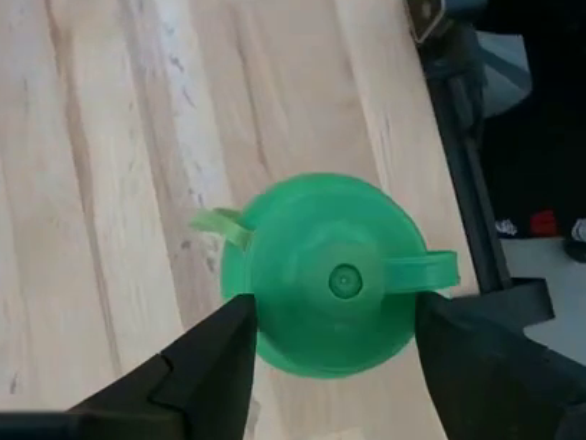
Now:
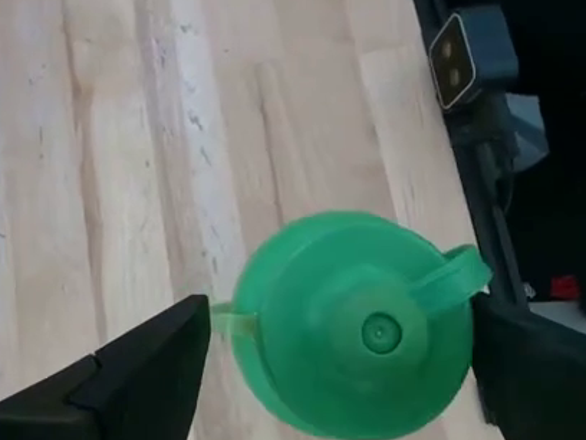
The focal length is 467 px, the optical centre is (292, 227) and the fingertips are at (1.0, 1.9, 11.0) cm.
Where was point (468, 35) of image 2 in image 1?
out of view
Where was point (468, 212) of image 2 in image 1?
[441, 143]
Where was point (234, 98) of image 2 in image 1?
[213, 38]
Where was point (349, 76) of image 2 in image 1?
[326, 14]
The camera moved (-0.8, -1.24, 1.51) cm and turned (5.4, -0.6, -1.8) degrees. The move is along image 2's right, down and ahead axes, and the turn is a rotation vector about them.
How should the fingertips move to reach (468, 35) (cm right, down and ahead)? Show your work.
Match in image 1: out of view, so can't triangulate
Depth by eye ≈ 24.4 cm
Right of the camera = (x − centre x) × depth / focal length = (468 − 292) × 24.4 / 467 = 9.2 cm
Down from the camera = (y − centre y) × depth / focal length = (35 − 227) × 24.4 / 467 = -10.0 cm
Offset = (right, down, depth) − fingertips = (9.2, -10.0, 24.4) − (1.0, 1.9, 11.0) = (8.2, -11.9, 13.4) cm
Between the fingers? no
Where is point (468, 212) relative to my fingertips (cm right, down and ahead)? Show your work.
Match in image 1: (441, 143)
Lens distortion: small
With the camera's turn undone = (441, 143) rotated by (-5.4, 0.6, 1.8) degrees = (446, 192)
Disparity in x = 446 − 468 = -22 px
Pixels from centre = 446 − 292 = 154 px
Depth = (focal length × move right − pixels from centre × move ahead) / disparity = (467 × (-0.8) − 154 × 1.51) / (-22) = (-373.6 − 232.54) / (-22) = -606.14 / (-22) = 27.6 cm
Right of the camera = (x − centre x) × depth / focal length = (468 − 292) × 27.6 / 467 = 10.4 cm
Down from the camera = (y − centre y) × depth / focal length = (212 − 227) × 27.6 / 467 = -0.9 cm
Offset = (right, down, depth) − fingertips = (10.4, -0.9, 27.6) − (1.0, 1.9, 11.0) = (9.4, -2.8, 16.6) cm
Between the fingers? no
